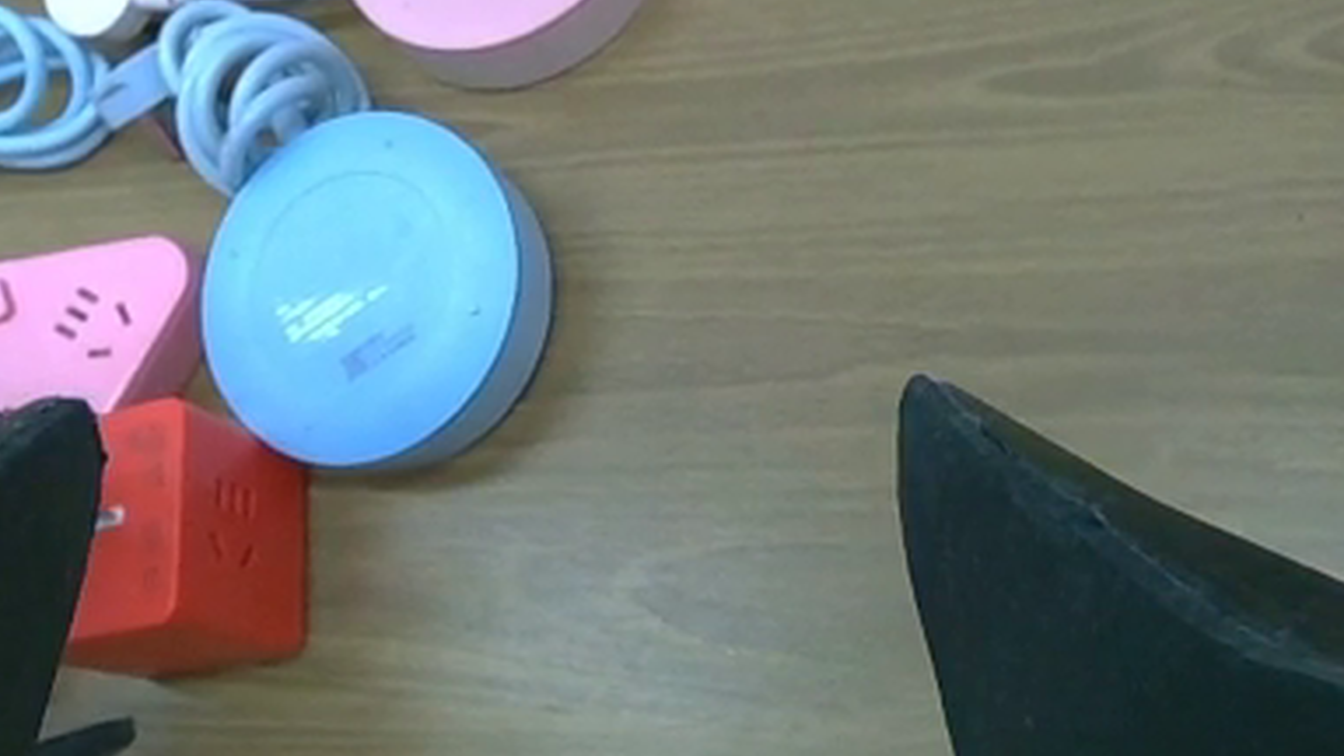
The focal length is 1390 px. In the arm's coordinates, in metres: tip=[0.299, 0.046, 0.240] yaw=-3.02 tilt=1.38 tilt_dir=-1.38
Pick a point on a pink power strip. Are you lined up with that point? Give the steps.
Pink power strip: pixel (96, 320)
Spot straight below the gripper: (863, 724)
Error right in the picture ≈ -0.209 m
Error up in the picture ≈ 0.125 m
Picture right, in the arm's axes = (cos(yaw), sin(yaw)) = (cos(-3.02), sin(-3.02)) = (-0.993, -0.121)
Picture up, in the arm's axes = (-sin(yaw), cos(yaw)) = (0.121, -0.993)
Move = error right × picture right + error up × picture up = -0.209 × (-0.993, -0.121) + 0.125 × (0.121, -0.993) = (0.223, -0.099) m
Goal = tip + move = (0.299, 0.046) + (0.223, -0.099) = (0.522, -0.053) m
Length of the move = √(0.223² + (-0.099)²) = 0.244 m
Lined up (within 0.02 m)? 0.244 ≥ 0.02, so no
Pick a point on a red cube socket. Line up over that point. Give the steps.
Red cube socket: pixel (197, 579)
Spot straight below the gripper: (863, 724)
Error right in the picture ≈ -0.153 m
Error up in the picture ≈ 0.038 m
Picture right, in the arm's axes = (cos(yaw), sin(yaw)) = (cos(-3.02), sin(-3.02)) = (-0.993, -0.121)
Picture up, in the arm's axes = (-sin(yaw), cos(yaw)) = (0.121, -0.993)
Move = error right × picture right + error up × picture up = -0.153 × (-0.993, -0.121) + 0.038 × (0.121, -0.993) = (0.157, -0.019) m
Goal = tip + move = (0.299, 0.046) + (0.157, -0.019) = (0.456, 0.027) m
Length of the move = √(0.157² + (-0.019)²) = 0.158 m
Lined up before the move (within 0.02 m)? 0.158 ≥ 0.02, so no
